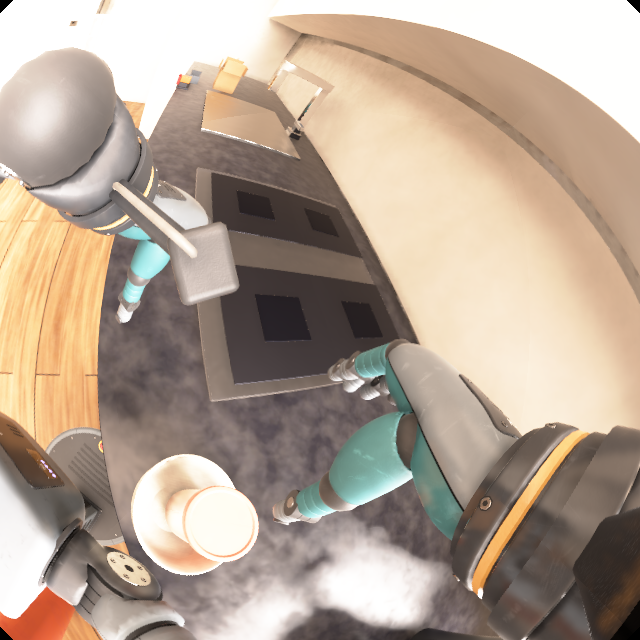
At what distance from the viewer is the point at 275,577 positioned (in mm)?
258

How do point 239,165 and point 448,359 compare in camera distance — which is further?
point 239,165

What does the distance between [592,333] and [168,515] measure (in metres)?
0.810

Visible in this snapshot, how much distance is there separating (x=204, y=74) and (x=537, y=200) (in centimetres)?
209.0

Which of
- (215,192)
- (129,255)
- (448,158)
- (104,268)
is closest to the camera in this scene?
(129,255)

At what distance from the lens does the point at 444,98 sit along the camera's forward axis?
0.614 metres

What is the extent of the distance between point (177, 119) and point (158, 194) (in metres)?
0.962

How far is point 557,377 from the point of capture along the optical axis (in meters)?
0.431

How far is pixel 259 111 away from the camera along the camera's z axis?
3.692 feet

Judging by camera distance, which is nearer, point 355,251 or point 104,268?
point 355,251

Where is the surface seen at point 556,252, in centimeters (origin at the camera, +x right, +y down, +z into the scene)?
(54.8, -15.6, 43.4)

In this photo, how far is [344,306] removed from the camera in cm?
62.5

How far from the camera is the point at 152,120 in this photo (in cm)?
168.9

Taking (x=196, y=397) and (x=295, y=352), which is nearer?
(x=196, y=397)

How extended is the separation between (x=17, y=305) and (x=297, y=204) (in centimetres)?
150.5

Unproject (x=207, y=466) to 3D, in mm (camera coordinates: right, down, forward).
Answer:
(-139, 181, 275)

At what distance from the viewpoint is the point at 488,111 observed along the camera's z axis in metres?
0.581

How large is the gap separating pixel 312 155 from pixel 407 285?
0.832 metres

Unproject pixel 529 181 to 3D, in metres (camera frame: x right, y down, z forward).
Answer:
(0.529, -0.350, 0.464)

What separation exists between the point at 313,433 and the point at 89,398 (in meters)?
1.100

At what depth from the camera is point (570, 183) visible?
42.9 centimetres

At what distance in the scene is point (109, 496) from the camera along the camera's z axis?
1.863 ft

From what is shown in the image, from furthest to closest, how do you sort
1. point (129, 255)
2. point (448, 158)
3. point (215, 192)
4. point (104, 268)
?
point (104, 268), point (448, 158), point (215, 192), point (129, 255)
